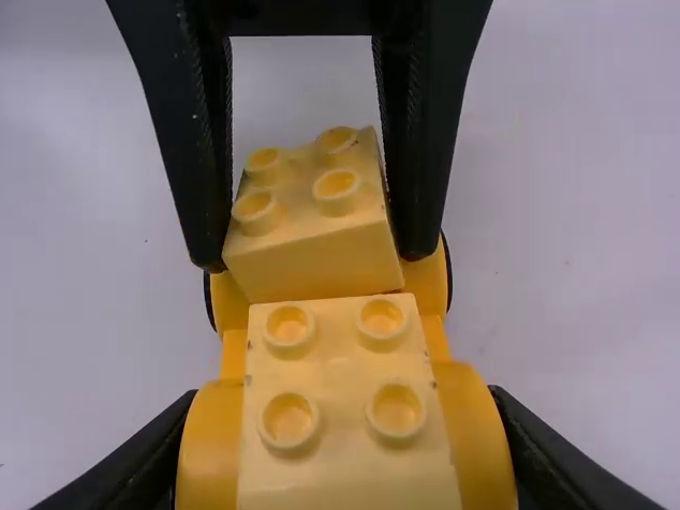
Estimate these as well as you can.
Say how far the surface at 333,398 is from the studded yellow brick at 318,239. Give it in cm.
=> 3.1
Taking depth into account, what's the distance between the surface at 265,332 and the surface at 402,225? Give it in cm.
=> 3.5
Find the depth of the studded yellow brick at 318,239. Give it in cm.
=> 8.5
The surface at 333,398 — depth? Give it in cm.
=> 7.1
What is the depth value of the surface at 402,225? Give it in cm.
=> 8.8
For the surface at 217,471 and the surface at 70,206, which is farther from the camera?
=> surface at 70,206
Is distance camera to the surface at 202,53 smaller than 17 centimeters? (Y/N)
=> Y
